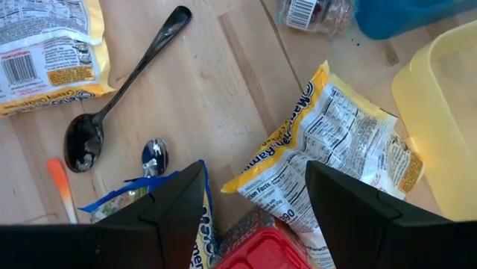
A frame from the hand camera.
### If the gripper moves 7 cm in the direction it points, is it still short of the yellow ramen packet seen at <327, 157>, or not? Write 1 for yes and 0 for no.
0

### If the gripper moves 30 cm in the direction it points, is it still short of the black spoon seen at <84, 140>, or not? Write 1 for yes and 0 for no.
0

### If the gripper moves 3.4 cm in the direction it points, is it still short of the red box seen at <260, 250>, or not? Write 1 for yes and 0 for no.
0

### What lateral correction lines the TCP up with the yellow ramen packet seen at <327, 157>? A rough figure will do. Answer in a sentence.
Compared with the fingertips, the yellow ramen packet seen at <327, 157> sits off to the side by 5 cm to the right.

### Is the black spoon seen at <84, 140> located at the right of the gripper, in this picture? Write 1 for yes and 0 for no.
0

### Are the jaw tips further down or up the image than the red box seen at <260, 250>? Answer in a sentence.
In the image, the jaw tips appear further up.

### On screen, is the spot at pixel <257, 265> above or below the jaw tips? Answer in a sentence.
The spot at pixel <257, 265> appears below the jaw tips in the image.

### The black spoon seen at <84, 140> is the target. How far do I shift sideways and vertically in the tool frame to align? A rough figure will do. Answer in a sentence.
Aligning the claw with the black spoon seen at <84, 140> in the gripper's own frame takes 16 cm to the left and 4 cm down.

